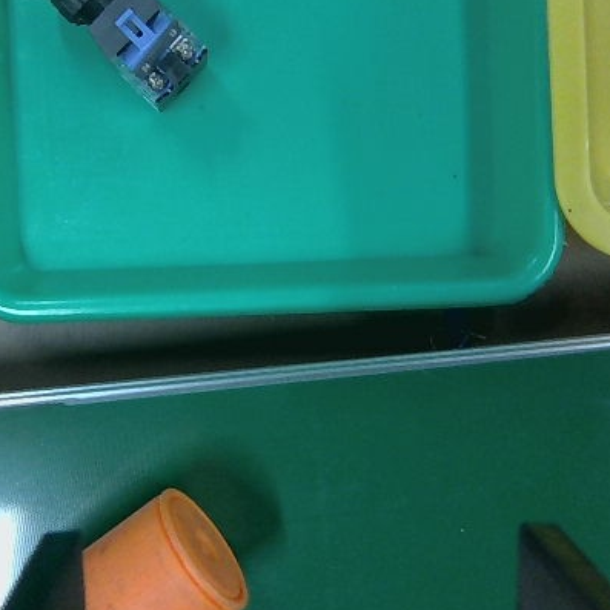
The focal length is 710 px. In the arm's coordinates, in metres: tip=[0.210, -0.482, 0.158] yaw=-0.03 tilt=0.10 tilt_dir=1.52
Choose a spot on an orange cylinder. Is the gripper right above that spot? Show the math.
Orange cylinder: at (166, 584)
Spot straight below the gripper: (276, 445)
Gap right in the image: about -0.037 m
Gap up in the image: about -0.037 m
Image right, in the arm's axes = (cos(yaw), sin(yaw)) = (cos(-0.03), sin(-0.03)) = (1.000, -0.030)
Image up, in the arm's axes = (-sin(yaw), cos(yaw)) = (0.030, 1.000)
Move = gap right * image right + gap up * image up = -0.037 * (1.000, -0.030) + (-0.037) * (0.030, 1.000) = (-0.038, -0.036) m
Target = tip + move = (0.210, -0.482) + (-0.038, -0.036) = (0.172, -0.518) m
Length of the move = sqrt((-0.038)^2 + (-0.036)^2) = 0.052 m
Lined up (within 0.02 m)? 0.052 >= 0.02, so no
